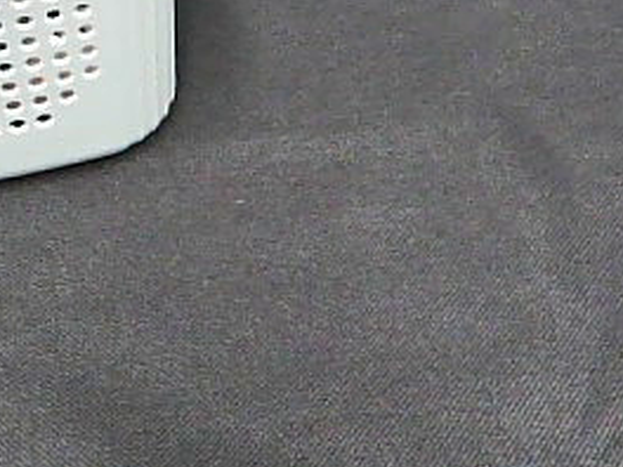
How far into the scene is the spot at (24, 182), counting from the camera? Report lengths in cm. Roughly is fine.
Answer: It's 46 centimeters away.
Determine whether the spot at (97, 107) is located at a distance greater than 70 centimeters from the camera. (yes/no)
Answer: no
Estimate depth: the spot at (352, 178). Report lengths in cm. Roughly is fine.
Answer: 47 centimeters or so.
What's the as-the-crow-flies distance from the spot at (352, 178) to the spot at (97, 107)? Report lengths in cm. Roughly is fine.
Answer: roughly 11 centimeters
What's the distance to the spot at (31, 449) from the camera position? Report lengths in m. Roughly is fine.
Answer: It's roughly 0.39 meters from the lens.
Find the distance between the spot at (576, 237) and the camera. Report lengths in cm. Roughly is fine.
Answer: It's roughly 46 centimeters from the lens.
